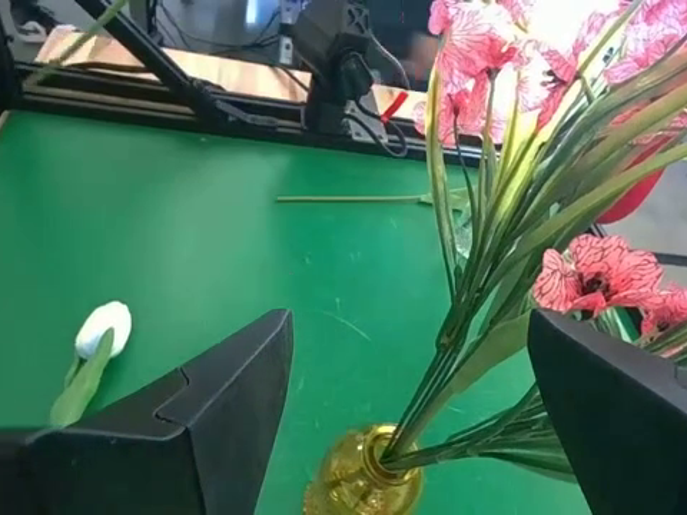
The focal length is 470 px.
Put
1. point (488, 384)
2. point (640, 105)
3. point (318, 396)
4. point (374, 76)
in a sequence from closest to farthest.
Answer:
point (640, 105), point (318, 396), point (488, 384), point (374, 76)

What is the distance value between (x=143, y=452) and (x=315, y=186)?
0.528 m

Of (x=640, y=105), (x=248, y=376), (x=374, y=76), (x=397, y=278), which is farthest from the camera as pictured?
(x=374, y=76)

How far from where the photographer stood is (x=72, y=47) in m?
0.616

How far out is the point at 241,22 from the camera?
2173 millimetres

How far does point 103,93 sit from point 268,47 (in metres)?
1.629

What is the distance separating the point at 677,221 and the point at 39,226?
272.9cm

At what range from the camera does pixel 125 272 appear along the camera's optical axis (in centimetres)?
43.2

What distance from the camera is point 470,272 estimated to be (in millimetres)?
187

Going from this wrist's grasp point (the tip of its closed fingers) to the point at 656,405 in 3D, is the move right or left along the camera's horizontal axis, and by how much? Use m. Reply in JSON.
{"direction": "right", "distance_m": 0.027}

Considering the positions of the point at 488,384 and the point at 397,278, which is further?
the point at 397,278

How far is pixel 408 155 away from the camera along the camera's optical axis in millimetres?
643

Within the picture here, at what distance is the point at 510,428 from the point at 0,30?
0.580m

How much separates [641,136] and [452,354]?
116 millimetres

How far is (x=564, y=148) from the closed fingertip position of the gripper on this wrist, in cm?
9.5

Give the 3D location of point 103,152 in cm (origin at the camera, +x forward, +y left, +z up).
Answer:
(52.5, 26.1, 11.5)

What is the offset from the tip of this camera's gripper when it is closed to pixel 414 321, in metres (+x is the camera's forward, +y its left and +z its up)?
(0.360, -0.054, -0.047)

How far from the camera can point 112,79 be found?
0.576 metres

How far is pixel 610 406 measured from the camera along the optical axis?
0.249 feet

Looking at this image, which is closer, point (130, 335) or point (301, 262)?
point (130, 335)

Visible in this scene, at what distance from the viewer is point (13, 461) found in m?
0.035

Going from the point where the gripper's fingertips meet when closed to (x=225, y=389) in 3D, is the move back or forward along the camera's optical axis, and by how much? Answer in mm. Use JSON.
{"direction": "back", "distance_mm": 40}

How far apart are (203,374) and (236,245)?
0.417 meters

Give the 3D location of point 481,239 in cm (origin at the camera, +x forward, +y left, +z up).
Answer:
(18.2, -5.6, 0.7)

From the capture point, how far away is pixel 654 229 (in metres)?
2.165

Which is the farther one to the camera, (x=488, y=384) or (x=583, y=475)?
(x=488, y=384)

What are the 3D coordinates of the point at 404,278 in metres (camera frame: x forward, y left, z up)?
(0.503, -0.067, -0.022)
